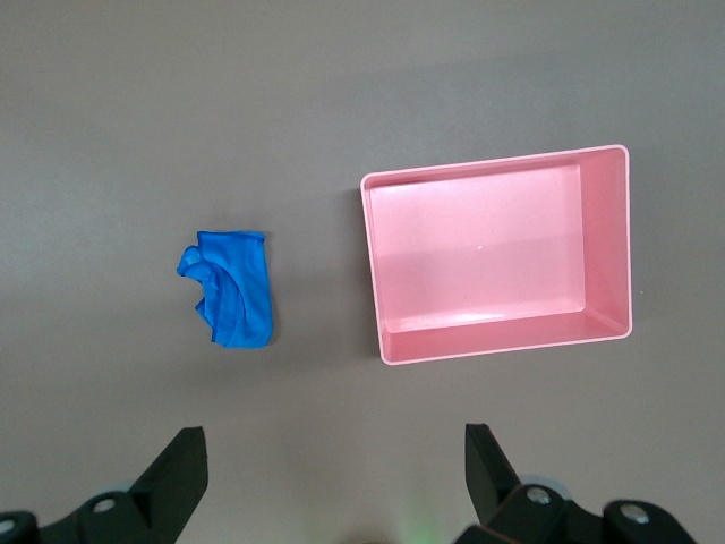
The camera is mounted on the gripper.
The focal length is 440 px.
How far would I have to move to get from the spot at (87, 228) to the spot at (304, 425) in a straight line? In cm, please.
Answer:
Around 43.6cm.
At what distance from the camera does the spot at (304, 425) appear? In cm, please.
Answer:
Around 68.3cm.
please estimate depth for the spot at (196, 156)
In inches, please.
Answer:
Around 24.2in.
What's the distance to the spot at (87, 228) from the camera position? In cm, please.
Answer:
Around 63.5cm.
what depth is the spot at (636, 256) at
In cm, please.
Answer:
Around 63.0cm.
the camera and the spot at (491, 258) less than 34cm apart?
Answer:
No.
